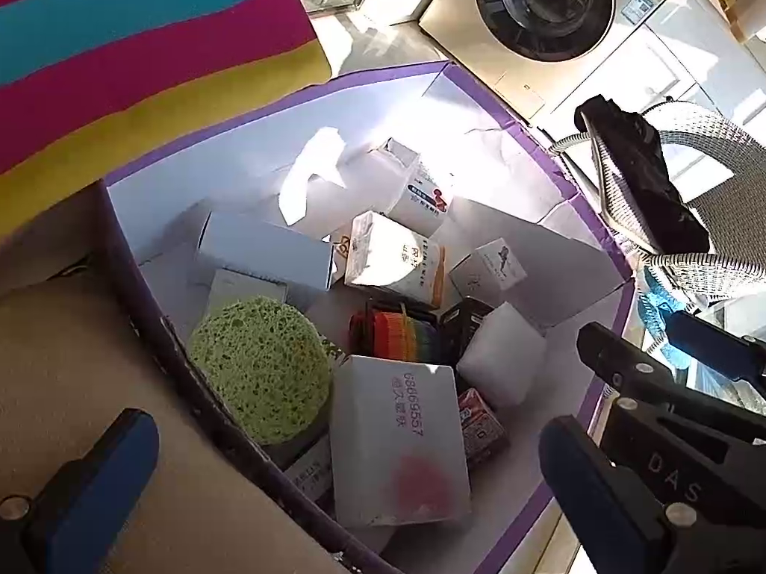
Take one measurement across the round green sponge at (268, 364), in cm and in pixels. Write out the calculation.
Physical size ≈ 8.2 cm
Edges: (224, 306), (311, 422)
Size in the image = √((311 − 224)² + (422 − 306)²) = 145 px
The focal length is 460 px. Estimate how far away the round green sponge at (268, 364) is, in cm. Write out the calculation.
Distance from the camera = focal length × physical size / size in the image = 460 × 8.2 / 145 = 26.0 cm
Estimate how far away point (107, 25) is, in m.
0.165
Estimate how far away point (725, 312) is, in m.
1.523
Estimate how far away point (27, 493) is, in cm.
8.1
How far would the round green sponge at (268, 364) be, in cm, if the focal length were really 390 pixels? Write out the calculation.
Distance from the camera = focal length × physical size / size in the image = 390 × 8.2 / 145 = 22.1 cm
